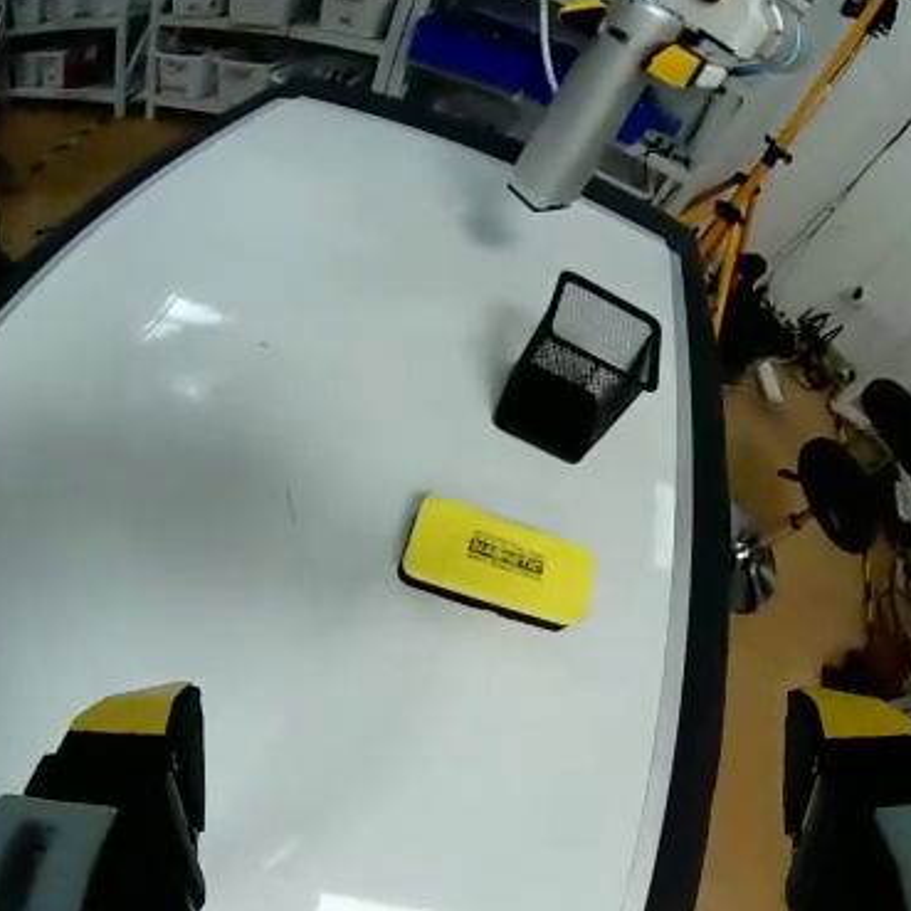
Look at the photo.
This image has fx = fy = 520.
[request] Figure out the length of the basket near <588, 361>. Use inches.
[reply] In the real world, the longest dimension of the basket near <588, 361> is about 4.7 in.
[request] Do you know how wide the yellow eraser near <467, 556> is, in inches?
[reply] To fit around the yellow eraser near <467, 556>, the fingers should spread 2.1 in.
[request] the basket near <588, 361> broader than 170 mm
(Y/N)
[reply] N.
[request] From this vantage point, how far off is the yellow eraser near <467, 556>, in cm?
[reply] Relative to the camera, the yellow eraser near <467, 556> sits at a depth of 28.6 cm.
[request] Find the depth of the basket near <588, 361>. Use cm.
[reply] The camera is separated from the basket near <588, 361> by 29.6 cm.
